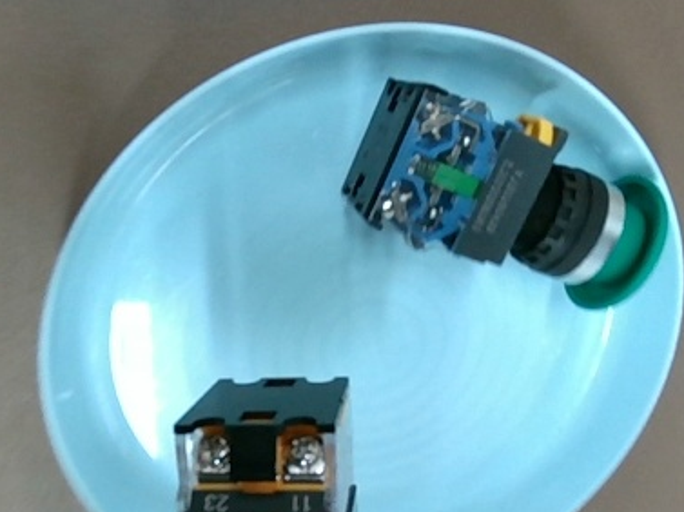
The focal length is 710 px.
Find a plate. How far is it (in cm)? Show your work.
Location: (214, 262)
Endpoints: (53, 274), (678, 336)
Size in the image = sqrt((678 - 53)**2 + (336 - 274)**2) = 628 px
Actual size ~ 17.8 cm
Depth = focal length * actual size / size in the image = 710 * 17.8 / 628 = 20.1 cm
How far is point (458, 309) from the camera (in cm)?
21.6
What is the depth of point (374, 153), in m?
0.17
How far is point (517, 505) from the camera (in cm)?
25.1
